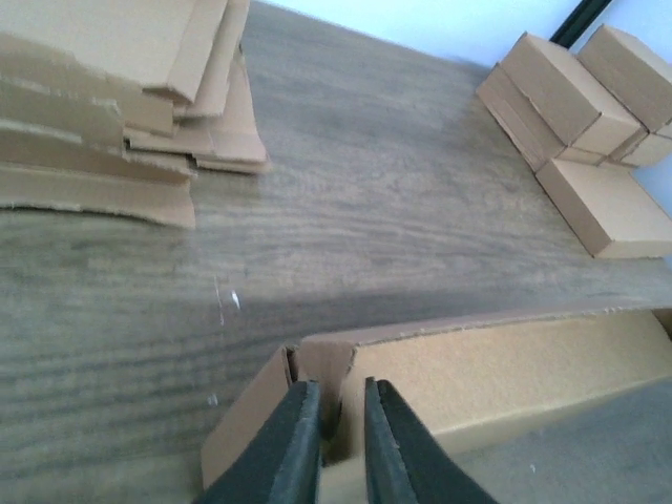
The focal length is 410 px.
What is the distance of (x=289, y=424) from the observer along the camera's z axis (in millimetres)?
69

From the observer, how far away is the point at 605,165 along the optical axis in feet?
1.924

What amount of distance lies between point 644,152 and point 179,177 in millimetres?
621

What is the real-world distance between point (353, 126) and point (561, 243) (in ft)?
0.910

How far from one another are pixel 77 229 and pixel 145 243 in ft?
0.124

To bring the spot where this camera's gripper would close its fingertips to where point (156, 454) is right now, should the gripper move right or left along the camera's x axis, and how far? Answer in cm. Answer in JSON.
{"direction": "left", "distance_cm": 8.7}

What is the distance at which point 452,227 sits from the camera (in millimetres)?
404

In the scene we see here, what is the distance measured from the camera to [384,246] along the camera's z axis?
34.7 centimetres

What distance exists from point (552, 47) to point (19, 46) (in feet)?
2.100

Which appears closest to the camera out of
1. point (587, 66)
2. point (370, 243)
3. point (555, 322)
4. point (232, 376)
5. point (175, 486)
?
point (555, 322)

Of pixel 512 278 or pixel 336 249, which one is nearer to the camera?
pixel 336 249

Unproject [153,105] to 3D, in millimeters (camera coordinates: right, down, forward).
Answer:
(-121, -97, 265)

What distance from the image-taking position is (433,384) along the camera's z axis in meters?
0.111

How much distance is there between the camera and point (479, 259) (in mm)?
391

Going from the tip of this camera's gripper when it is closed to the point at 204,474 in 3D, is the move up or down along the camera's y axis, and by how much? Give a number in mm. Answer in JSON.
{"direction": "down", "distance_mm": 67}

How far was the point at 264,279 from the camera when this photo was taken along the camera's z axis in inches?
10.88

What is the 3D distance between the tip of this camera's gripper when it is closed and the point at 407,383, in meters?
0.022

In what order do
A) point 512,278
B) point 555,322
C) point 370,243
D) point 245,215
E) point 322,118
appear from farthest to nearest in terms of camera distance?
point 322,118 → point 512,278 → point 370,243 → point 245,215 → point 555,322

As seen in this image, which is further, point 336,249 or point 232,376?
point 336,249

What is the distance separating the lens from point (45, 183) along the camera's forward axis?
0.714 feet

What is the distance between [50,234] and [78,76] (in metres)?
0.098

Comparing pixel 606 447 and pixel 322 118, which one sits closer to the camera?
pixel 606 447

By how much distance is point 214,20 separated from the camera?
38.3 centimetres

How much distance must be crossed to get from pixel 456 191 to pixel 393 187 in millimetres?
87

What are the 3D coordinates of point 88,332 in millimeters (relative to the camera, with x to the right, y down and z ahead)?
(-130, 40, 211)

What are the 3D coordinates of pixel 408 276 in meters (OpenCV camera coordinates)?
(0.056, 0.017, 0.336)

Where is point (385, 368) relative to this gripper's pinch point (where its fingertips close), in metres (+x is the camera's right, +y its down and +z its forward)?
(0.011, -0.005, 0.013)
